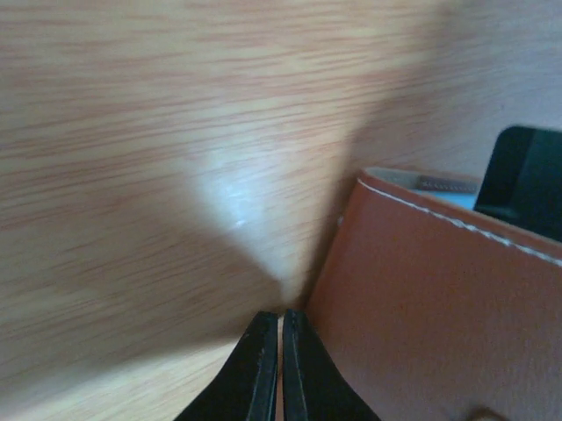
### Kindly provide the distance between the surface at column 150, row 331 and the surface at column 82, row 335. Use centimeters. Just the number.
1.4

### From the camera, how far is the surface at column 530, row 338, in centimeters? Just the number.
6.3

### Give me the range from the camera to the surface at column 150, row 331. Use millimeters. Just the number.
78

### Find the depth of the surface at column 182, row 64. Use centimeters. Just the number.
5.5

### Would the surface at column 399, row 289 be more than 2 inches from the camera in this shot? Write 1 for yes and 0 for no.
1

